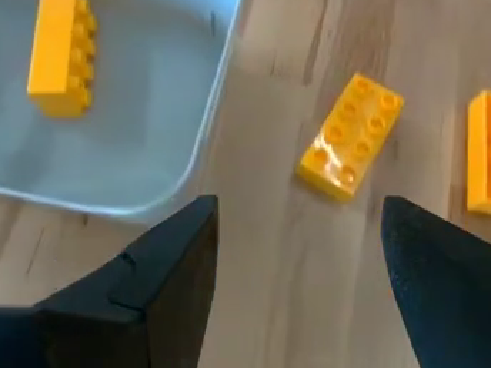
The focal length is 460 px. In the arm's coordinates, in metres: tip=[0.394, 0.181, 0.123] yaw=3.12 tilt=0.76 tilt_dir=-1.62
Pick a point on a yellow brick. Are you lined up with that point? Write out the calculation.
Yellow brick: pixel (62, 49)
Going straight down, the gripper lands at: (281, 283)
Offset right in the image ≈ -0.113 m
Offset up in the image ≈ 0.112 m
Image right, in the arm's axes = (cos(yaw), sin(yaw)) = (cos(3.12), sin(3.12)) = (-1.000, 0.022)
Image up, in the arm's axes = (-sin(yaw), cos(yaw)) = (-0.022, -1.000)
Move = offset right * image right + offset up * image up = -0.113 * (-1.000, 0.022) + 0.112 * (-0.022, -1.000) = (0.111, -0.114) m
New position = tip + move = (0.394, 0.181) + (0.111, -0.114) = (0.505, 0.067) m
Length of the move = sqrt(0.111^2 + (-0.114)^2) = 0.159 m
Lined up (within 0.02 m)? 0.159 >= 0.02, so no
